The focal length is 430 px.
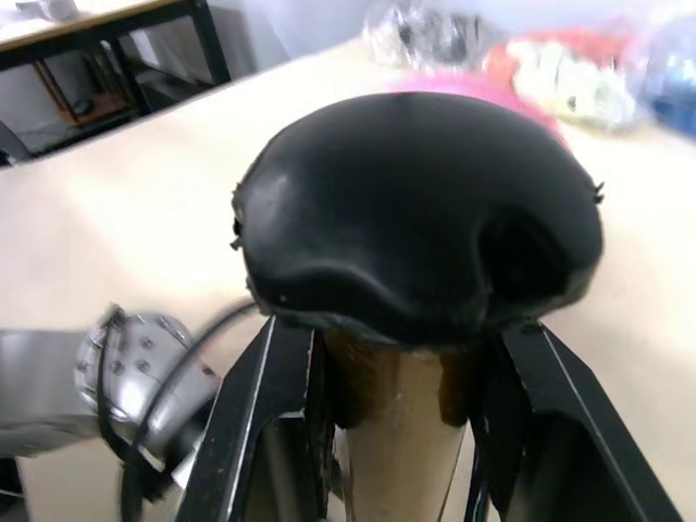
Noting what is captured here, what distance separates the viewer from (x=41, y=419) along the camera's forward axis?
0.205m

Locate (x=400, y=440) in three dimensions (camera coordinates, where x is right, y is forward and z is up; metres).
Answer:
(0.010, 0.075, -0.032)

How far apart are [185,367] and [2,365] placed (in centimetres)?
9.4

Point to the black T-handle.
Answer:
(419, 212)

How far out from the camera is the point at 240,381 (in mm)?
63

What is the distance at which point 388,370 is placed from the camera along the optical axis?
6.2cm

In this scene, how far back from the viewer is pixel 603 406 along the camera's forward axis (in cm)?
6.0

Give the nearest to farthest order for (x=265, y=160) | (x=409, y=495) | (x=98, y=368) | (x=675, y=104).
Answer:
1. (x=265, y=160)
2. (x=409, y=495)
3. (x=98, y=368)
4. (x=675, y=104)

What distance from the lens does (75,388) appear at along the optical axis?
0.701 feet

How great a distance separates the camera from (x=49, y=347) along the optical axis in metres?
0.226

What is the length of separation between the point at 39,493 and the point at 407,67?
71.3cm

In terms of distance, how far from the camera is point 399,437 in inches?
2.91

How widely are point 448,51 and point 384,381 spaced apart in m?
0.687

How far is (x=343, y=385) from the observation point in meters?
0.071

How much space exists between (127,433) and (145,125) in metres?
0.637

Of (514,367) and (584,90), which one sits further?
(584,90)

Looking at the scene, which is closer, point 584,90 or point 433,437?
point 433,437

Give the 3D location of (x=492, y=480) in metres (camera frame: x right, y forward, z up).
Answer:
(0.025, 0.071, -0.037)
